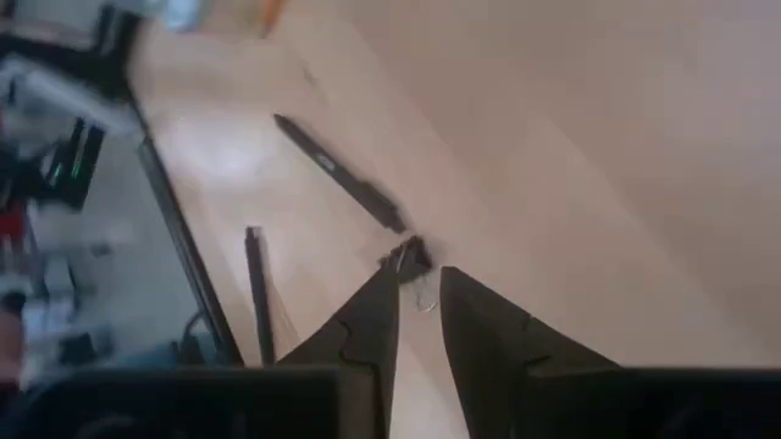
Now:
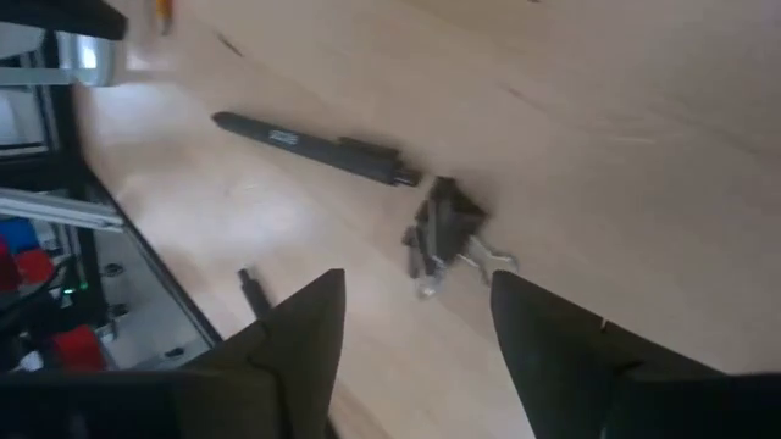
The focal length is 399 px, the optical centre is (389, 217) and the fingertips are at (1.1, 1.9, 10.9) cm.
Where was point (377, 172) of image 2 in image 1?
[378, 213]
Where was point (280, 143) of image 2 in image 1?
[320, 163]
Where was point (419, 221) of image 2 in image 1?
[393, 253]
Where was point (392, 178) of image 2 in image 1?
[386, 224]
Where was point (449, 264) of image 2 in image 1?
[401, 286]
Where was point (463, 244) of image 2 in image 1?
[413, 278]
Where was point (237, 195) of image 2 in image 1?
[266, 173]
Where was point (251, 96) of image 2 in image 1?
[308, 115]
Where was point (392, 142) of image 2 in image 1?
[395, 200]
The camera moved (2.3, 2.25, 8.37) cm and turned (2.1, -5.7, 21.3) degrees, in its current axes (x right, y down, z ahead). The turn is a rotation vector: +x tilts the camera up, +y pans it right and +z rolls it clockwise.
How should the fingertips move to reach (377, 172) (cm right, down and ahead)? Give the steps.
Same point in image 1: (378, 213)
Lens distortion: small
Without the rotation = (378, 213) rotated by (-2.1, 5.7, -21.3) degrees = (419, 224)
Shift in y = 224 - 172 = 52 px
Pixels from centre = 224 - 217 = 7 px
Depth = (focal length · move down - pixels from centre · move ahead) / shift = (399 · 2.25 - 7 · 8.37) / 52 = (897.75 - 58.59) / 52 = 839.16 / 52 = 16.1 cm
Right of the camera = (x - centre x) · depth / focal length = (377 - 389) · 16.1 / 399 = -0.5 cm
Down from the camera = (y - centre y) · depth / focal length = (172 - 217) · 16.1 / 399 = -1.8 cm
From the fingertips = (right, down, depth) - fingertips = (-0.5, -1.8, 16.1) - (1.1, 1.9, 10.9) = (-1.6, -3.7, 5.2) cm
Would the fingertips close on that exact spot? no
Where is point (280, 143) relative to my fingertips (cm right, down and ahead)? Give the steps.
Same point in image 1: (320, 163)
Lens distortion: small
Without the rotation = (320, 163) rotated by (-2.1, 5.7, -21.3) degrees = (348, 199)
Shift in x = 348 - 280 = 68 px
Pixels from centre = 348 - 389 = -41 px
Depth = (focal length · move right - pixels from centre · move ahead) / shift = (399 · 2.3 - (-41) · 8.37) / 68 = (917.7 - (-343.17)) / 68 = 1260.87 / 68 = 18.5 cm
Right of the camera = (x - centre x) · depth / focal length = (280 - 389) · 18.5 / 399 = -5.1 cm
Down from the camera = (y - centre y) · depth / focal length = (143 - 217) · 18.5 / 399 = -3.4 cm
From the fingertips = (right, down, depth) - fingertips = (-5.1, -3.4, 18.5) - (1.1, 1.9, 10.9) = (-6.2, -5.3, 7.6) cm
Would the fingertips close on that exact spot? no
